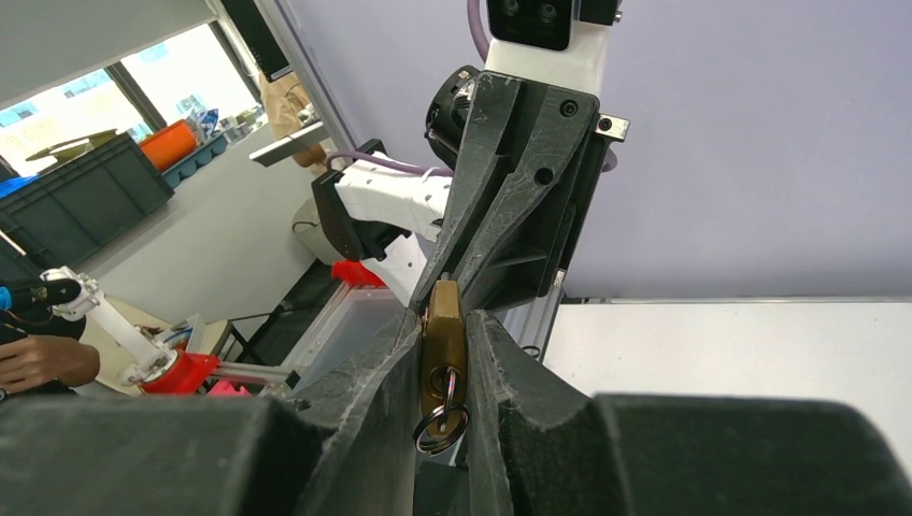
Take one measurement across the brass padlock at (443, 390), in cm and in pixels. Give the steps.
Actual size ≈ 4.8 cm
Endpoints: (439, 451), (452, 281)
Size in the image = √((452 - 439)² + (451 - 281)²) = 170 px
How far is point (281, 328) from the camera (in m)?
2.53
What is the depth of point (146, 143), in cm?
217.2
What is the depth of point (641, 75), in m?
0.60
